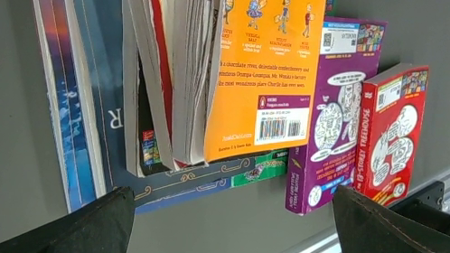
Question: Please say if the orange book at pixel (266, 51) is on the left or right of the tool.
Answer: right

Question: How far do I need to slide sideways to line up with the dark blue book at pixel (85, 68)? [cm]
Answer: left: 9.4 centimeters

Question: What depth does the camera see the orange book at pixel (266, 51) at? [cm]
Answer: 24.4 centimeters

